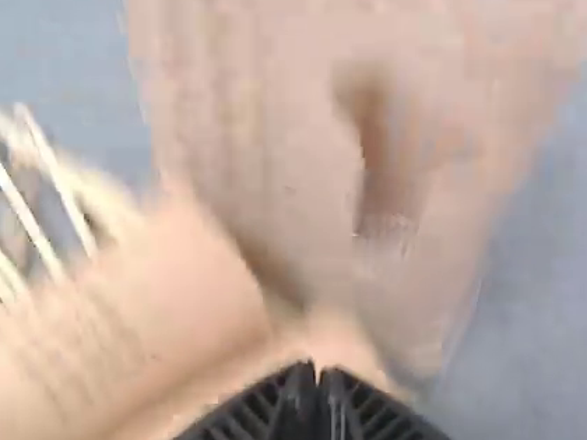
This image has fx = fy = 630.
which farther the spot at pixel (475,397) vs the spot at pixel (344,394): The spot at pixel (475,397).
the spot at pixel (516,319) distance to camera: 29 cm.
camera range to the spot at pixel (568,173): 34 cm.
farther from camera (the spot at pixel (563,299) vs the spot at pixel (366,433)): The spot at pixel (563,299).
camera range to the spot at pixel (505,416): 26 cm.
